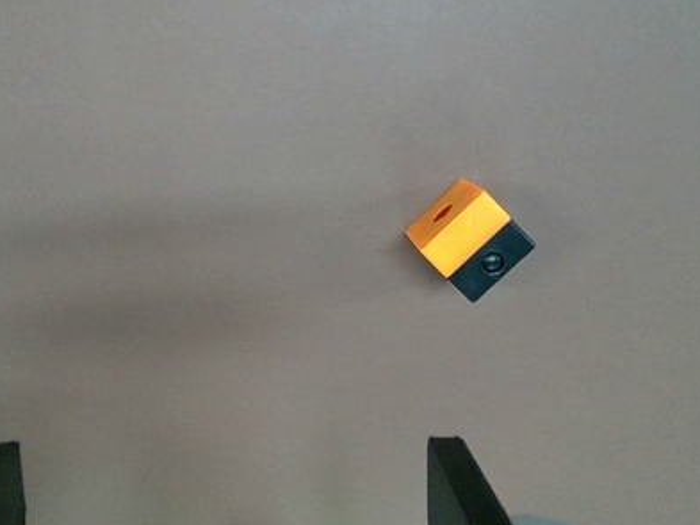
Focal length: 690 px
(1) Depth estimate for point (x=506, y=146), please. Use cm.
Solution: 64.1 cm
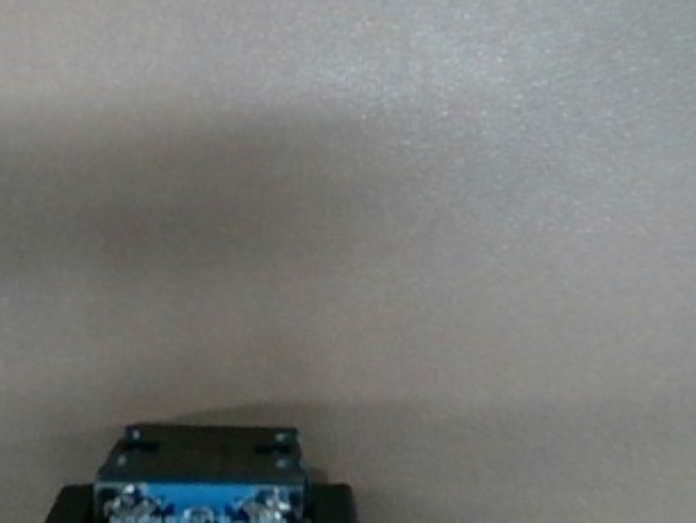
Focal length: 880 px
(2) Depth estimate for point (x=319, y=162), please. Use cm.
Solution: 16.5 cm
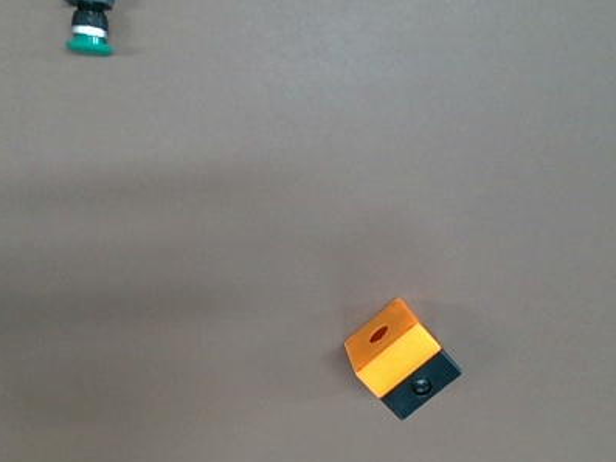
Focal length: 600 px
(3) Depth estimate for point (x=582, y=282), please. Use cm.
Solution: 61.6 cm
